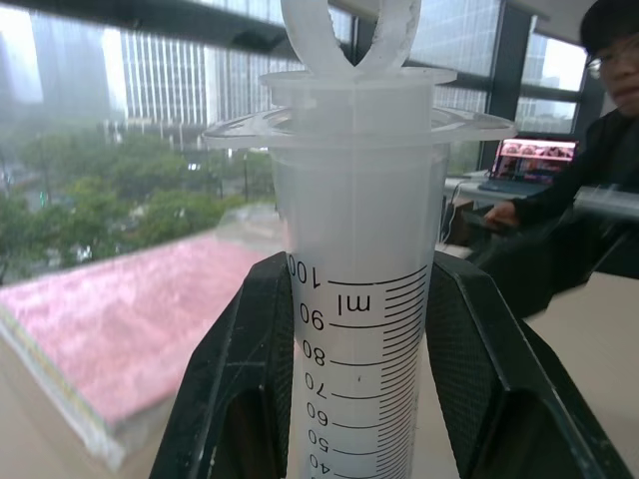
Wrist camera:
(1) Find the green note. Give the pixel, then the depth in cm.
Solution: not in frame
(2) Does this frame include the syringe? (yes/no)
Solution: yes
